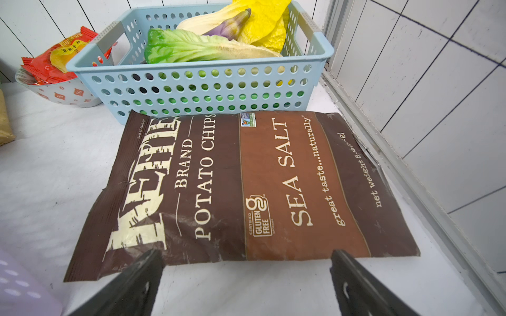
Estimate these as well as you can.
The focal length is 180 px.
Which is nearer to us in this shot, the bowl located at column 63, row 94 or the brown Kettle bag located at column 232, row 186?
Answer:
brown Kettle bag
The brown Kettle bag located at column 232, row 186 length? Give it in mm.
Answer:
295
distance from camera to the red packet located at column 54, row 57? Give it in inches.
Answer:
10.1
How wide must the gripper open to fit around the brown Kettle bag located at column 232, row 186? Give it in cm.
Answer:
14.8
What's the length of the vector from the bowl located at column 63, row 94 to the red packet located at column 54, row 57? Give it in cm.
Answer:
7.0
